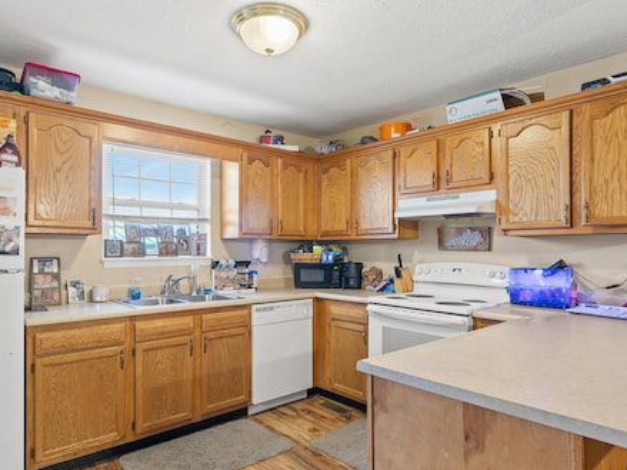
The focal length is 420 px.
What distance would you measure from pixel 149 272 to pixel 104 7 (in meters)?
1.83

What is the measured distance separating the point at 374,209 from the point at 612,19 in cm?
186

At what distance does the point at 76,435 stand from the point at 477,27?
124 inches

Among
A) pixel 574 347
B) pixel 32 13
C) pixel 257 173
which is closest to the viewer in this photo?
pixel 574 347

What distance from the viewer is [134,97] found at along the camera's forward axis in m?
3.14

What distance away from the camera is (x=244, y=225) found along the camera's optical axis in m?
3.49

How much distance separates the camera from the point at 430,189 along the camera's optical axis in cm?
323

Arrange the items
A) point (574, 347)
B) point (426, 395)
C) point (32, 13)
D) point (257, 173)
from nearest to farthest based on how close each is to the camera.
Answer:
1. point (426, 395)
2. point (574, 347)
3. point (32, 13)
4. point (257, 173)

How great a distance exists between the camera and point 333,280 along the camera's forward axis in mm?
3858

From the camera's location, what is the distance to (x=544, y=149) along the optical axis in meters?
2.69

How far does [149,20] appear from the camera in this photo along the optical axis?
2137mm

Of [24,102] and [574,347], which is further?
[24,102]

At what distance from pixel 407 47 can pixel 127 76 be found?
1809 mm

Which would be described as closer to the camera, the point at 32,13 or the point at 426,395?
the point at 426,395

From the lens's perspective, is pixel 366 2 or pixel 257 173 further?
pixel 257 173

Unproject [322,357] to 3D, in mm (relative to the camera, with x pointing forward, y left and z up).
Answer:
(3493, -64, -1045)

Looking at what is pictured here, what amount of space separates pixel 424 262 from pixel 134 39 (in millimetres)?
2643

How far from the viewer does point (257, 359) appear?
3121 mm

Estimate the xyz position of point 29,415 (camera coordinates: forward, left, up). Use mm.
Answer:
(2081, 1516, -960)

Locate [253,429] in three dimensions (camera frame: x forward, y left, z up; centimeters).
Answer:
(286, 43, -138)

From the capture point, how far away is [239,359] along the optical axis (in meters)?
3.02

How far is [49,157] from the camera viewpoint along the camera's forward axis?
8.00 feet

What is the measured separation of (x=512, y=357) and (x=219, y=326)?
2.08m
